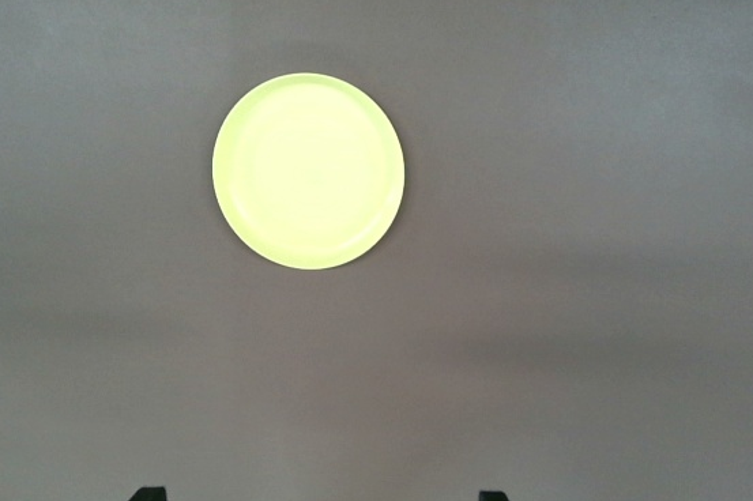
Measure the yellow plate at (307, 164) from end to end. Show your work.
Actual size: about 18.5 cm
Edge pixels: (308, 74), (308, 268)
Apparent size = 268 - 74 = 194 px
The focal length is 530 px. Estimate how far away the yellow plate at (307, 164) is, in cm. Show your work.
Depth = focal length * actual size / apparent size = 530 * 18.5 / 194 = 50.5 cm
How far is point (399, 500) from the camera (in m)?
0.661
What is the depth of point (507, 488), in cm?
65.5
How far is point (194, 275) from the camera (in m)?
0.559
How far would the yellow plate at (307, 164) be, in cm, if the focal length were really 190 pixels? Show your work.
Depth = focal length * actual size / apparent size = 190 * 18.5 / 194 = 18.1 cm
